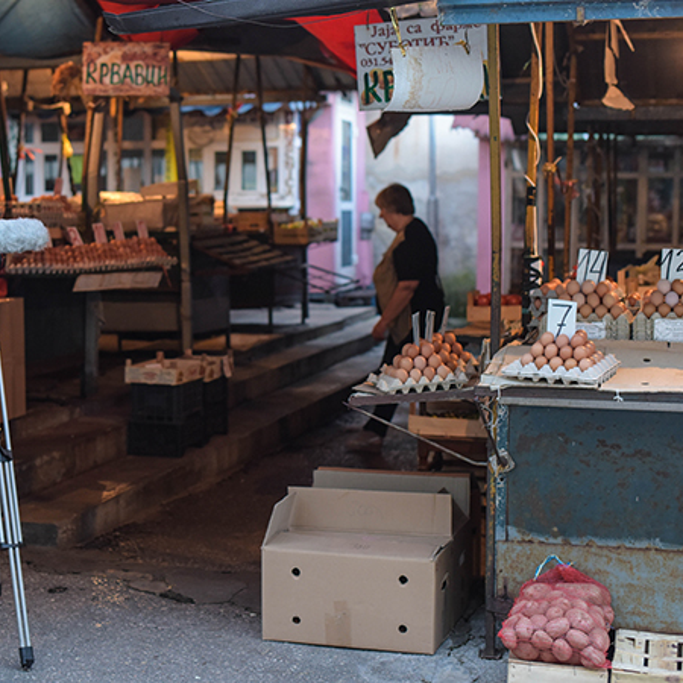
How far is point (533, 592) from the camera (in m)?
3.779
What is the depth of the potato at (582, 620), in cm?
351.4
